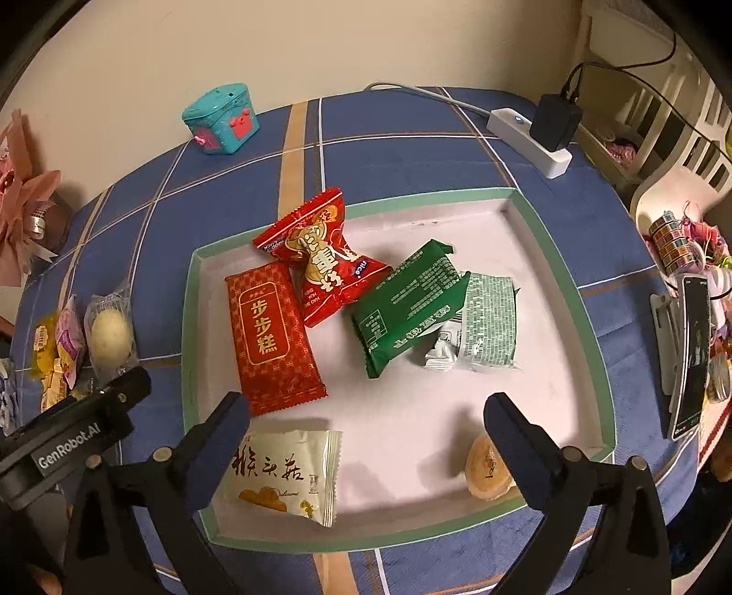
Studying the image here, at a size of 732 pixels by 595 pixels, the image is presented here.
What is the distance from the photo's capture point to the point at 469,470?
0.491ft

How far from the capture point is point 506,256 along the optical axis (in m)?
0.213

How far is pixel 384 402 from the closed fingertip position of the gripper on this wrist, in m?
0.056

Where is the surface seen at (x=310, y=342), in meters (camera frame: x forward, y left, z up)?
(0.198, 0.038, -0.020)

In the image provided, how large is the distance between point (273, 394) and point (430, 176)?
241 mm

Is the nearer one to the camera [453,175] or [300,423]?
[300,423]

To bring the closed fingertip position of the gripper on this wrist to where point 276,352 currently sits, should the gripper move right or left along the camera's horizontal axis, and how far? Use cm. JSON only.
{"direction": "left", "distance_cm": 6.1}

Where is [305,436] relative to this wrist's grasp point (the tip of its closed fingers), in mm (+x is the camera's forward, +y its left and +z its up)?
(31, 38, -40)

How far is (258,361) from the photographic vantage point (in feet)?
0.604

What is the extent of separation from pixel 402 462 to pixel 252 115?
433mm

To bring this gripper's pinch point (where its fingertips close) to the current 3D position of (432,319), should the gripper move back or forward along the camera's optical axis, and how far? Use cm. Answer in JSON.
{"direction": "forward", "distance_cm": 2.5}

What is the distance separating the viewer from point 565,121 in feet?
0.608

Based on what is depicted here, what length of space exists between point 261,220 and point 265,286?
83mm

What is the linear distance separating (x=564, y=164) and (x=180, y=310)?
447mm

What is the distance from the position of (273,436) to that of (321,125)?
35.5 cm

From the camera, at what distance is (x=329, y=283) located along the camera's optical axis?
0.179 m

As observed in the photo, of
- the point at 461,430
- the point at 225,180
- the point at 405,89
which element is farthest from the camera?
the point at 405,89

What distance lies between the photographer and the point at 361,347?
19.4 cm

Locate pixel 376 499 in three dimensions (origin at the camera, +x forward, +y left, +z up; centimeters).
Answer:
(15.5, -0.8, -12.1)

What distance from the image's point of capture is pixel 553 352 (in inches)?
7.06

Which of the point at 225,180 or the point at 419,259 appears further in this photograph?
the point at 225,180

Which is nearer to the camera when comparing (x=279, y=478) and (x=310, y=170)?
(x=279, y=478)

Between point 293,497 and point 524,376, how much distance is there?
176 mm

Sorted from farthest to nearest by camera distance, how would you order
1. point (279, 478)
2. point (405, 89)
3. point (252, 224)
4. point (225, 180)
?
1. point (405, 89)
2. point (225, 180)
3. point (252, 224)
4. point (279, 478)

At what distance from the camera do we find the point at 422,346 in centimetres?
19.0

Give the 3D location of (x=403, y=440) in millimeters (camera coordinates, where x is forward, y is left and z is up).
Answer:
(169, -26, -82)

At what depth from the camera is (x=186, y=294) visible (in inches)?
7.48
